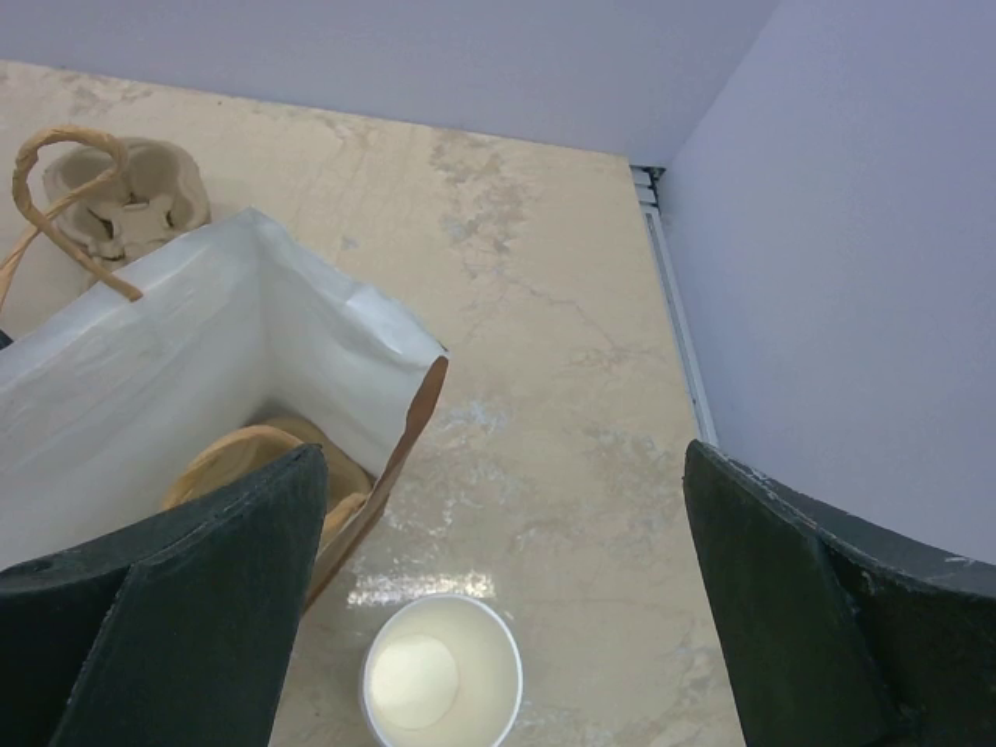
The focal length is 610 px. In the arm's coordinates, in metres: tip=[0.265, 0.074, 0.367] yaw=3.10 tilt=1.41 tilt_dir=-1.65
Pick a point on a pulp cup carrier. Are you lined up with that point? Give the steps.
Pulp cup carrier: pixel (251, 452)
Going straight down, the gripper lands at: (402, 621)
Gap right in the picture ≈ -0.110 m
Gap up in the picture ≈ 0.110 m
Picture right, in the arm's axes = (cos(yaw), sin(yaw)) = (cos(3.10), sin(3.10)) = (-0.999, 0.042)
Picture up, in the arm's axes = (-sin(yaw), cos(yaw)) = (-0.042, -0.999)
Move = gap right × picture right + gap up × picture up = -0.110 × (-0.999, 0.042) + 0.110 × (-0.042, -0.999) = (0.105, -0.115) m
Goal = tip + move = (0.265, 0.074) + (0.105, -0.115) = (0.370, -0.041) m
Distance to move = √(0.105² + (-0.115)²) = 0.156 m
Lined up (within 0.02 m)? 0.156 ≥ 0.02, so no
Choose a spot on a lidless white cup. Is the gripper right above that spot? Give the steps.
Lidless white cup: pixel (439, 685)
Going straight down, the gripper lands at: (402, 621)
Gap right in the picture ≈ 0.038 m
Gap up in the picture ≈ -0.026 m
Picture right, in the arm's axes = (cos(yaw), sin(yaw)) = (cos(3.10), sin(3.10)) = (-0.999, 0.042)
Picture up, in the arm's axes = (-sin(yaw), cos(yaw)) = (-0.042, -0.999)
Move = gap right × picture right + gap up × picture up = 0.038 × (-0.999, 0.042) + (-0.026) × (-0.042, -0.999) = (-0.037, 0.028) m
Goal = tip + move = (0.265, 0.074) + (-0.037, 0.028) = (0.228, 0.102) m
Distance to move = √((-0.037)² + 0.028²) = 0.046 m
Lined up (within 0.02 m)? 0.046 ≥ 0.02, so no
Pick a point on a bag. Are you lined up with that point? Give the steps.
Bag: pixel (204, 358)
Going straight down, the gripper lands at: (402, 621)
Gap right in the picture ≈ -0.121 m
Gap up in the picture ≈ 0.110 m
Picture right, in the arm's axes = (cos(yaw), sin(yaw)) = (cos(3.10), sin(3.10)) = (-0.999, 0.042)
Picture up, in the arm's axes = (-sin(yaw), cos(yaw)) = (-0.042, -0.999)
Move = gap right × picture right + gap up × picture up = -0.121 × (-0.999, 0.042) + 0.110 × (-0.042, -0.999) = (0.116, -0.115) m
Goal = tip + move = (0.265, 0.074) + (0.116, -0.115) = (0.381, -0.041) m
Distance to move = √(0.116² + (-0.115)²) = 0.163 m
Lined up (within 0.02 m)? 0.163 ≥ 0.02, so no
